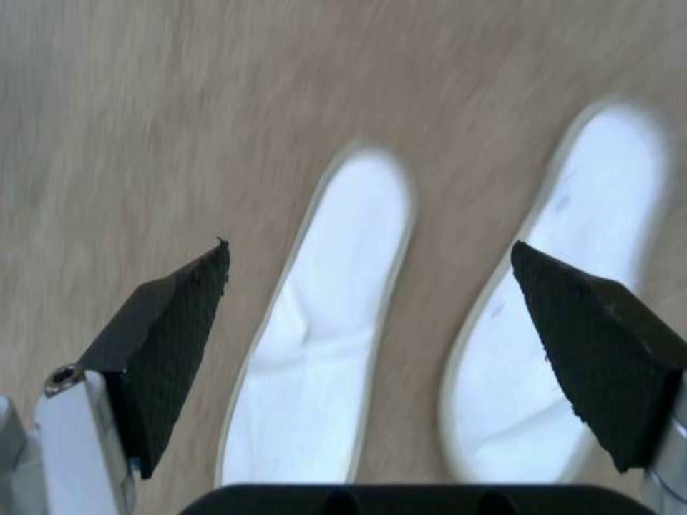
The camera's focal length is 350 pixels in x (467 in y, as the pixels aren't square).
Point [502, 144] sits 11.4 inches from the camera.
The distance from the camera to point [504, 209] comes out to 11.1 inches.
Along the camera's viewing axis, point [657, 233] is 10.5 inches out.
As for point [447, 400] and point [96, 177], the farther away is point [96, 177].
